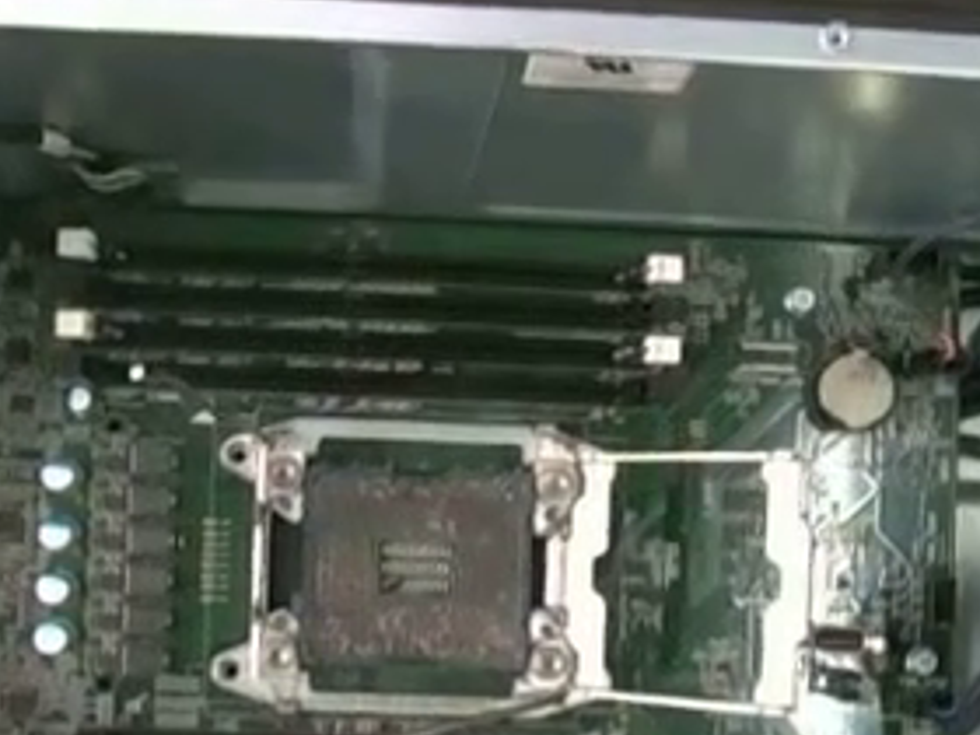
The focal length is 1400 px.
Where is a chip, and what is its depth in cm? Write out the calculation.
Location: (414, 558)
Edge pixels: (306, 568), (530, 572)
Span in the image = √((530 − 306)² + (572 − 568)²) = 224 px
Physical span ≈ 5.8 cm
Distance = focal length × physical span ÷ span in the image = 1400 × 5.8 ÷ 224 = 36.2 cm
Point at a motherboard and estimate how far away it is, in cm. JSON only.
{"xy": [299, 544], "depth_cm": 35.8}
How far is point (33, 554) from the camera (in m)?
0.356
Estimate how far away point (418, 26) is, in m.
0.214
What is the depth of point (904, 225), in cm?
35.7
